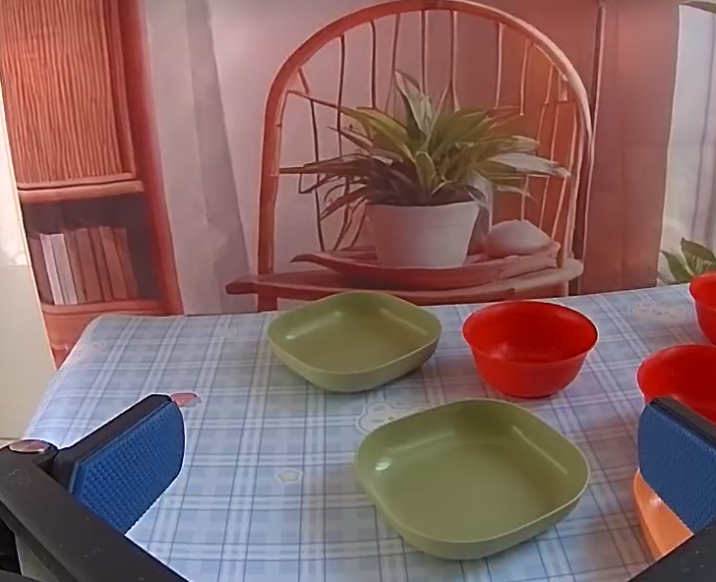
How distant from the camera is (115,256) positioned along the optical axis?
91.0cm

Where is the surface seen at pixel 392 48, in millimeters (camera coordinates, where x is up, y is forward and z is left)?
(278, 813, -38)

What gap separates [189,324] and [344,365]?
0.201 meters

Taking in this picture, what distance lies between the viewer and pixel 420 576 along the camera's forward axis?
0.438m

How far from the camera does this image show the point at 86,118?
83.3 centimetres

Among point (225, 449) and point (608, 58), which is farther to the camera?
point (608, 58)

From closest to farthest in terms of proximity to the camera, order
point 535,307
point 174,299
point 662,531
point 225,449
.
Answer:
point 662,531, point 225,449, point 535,307, point 174,299

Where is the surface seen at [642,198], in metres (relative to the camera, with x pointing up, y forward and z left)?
(0.119, 0.910, -0.373)

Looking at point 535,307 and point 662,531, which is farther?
point 535,307

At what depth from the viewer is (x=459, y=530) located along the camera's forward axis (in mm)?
466

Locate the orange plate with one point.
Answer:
[663,528]

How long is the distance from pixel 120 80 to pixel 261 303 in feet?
1.104

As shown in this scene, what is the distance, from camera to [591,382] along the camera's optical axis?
62.0 centimetres

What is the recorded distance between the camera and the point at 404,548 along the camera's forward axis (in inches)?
18.15

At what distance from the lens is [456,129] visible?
858 millimetres

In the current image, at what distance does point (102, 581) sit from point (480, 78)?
0.829 meters

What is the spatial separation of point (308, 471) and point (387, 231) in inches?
17.02

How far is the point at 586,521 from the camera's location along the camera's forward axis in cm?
46.6
